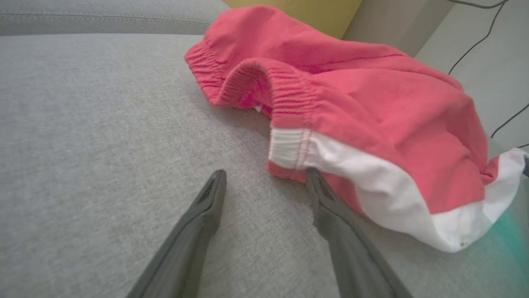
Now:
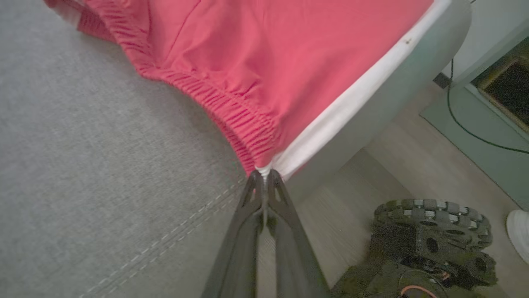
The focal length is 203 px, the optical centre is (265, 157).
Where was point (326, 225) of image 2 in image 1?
out of view
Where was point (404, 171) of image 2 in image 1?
out of view
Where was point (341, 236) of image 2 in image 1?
out of view
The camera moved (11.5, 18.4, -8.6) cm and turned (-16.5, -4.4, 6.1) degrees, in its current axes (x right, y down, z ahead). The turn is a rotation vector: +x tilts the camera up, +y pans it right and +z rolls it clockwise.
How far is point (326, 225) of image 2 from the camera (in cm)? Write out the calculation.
Match in image 1: out of view, so can't triangulate
Depth by eye: about 44.4 cm
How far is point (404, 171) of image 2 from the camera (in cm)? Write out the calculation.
Match in image 1: out of view, so can't triangulate
Depth by eye: about 55.2 cm
